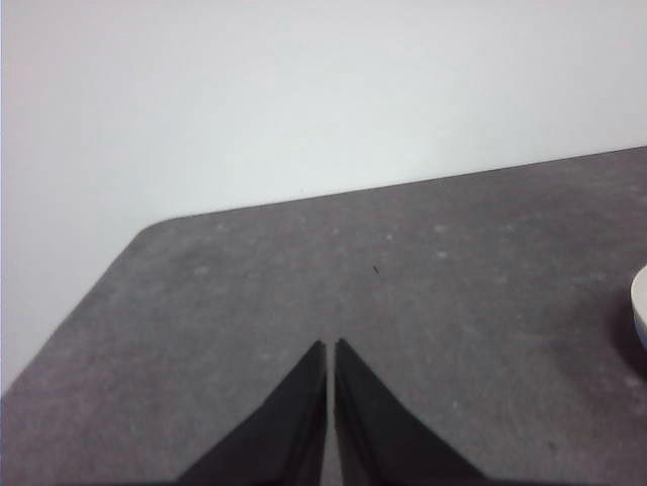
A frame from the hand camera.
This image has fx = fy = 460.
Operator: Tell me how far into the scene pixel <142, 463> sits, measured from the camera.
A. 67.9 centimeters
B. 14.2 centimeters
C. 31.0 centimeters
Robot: C
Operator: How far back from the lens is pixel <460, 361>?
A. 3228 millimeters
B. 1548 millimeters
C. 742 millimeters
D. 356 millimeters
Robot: D
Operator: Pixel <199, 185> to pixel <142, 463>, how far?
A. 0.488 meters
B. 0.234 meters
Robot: A
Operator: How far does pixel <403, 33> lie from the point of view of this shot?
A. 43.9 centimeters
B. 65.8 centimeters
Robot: B
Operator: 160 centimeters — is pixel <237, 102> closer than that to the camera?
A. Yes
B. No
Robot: A
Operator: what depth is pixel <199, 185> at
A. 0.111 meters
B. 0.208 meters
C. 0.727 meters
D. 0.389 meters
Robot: C
